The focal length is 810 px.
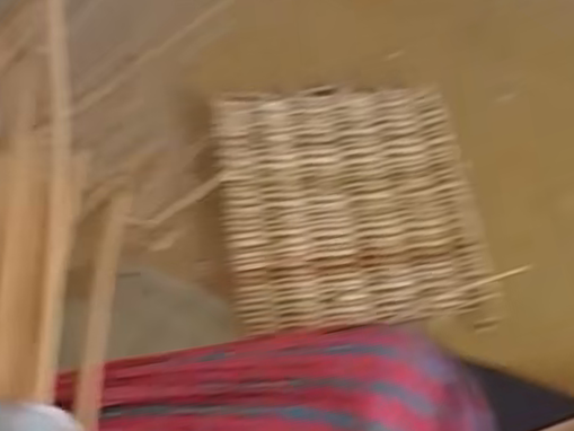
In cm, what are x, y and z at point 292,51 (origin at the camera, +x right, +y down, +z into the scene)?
(0.8, -21.7, 106.8)

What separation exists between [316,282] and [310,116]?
221mm

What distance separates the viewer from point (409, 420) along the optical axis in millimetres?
479

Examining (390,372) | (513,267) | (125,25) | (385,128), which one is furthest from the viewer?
(125,25)

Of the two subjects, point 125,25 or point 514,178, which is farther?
point 125,25

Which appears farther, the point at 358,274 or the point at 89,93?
the point at 89,93

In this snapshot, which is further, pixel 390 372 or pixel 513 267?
pixel 513 267

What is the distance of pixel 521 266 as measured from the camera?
34.57 inches

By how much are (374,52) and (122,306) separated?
46.2 centimetres

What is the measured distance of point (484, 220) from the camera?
3.029 feet

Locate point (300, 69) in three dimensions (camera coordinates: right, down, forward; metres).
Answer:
(0.018, -0.192, 1.063)

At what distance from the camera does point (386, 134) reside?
96.9 centimetres

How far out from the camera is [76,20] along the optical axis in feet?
3.770

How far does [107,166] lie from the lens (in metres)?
0.969

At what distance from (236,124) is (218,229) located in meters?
0.137

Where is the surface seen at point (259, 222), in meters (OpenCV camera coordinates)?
(-0.030, 0.008, 0.913)

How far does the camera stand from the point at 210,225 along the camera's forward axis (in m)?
0.911

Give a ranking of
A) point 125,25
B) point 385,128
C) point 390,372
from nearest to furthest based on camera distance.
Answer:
point 390,372 < point 385,128 < point 125,25

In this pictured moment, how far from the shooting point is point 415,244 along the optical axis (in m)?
0.900

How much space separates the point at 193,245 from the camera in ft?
2.968

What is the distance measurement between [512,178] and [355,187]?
192 millimetres

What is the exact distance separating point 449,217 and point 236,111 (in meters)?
0.283

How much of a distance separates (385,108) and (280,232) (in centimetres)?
20.9
